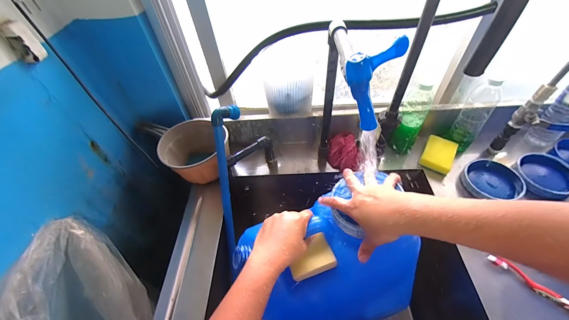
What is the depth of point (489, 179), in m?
0.577
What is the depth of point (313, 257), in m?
0.402
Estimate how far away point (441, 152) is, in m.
0.631
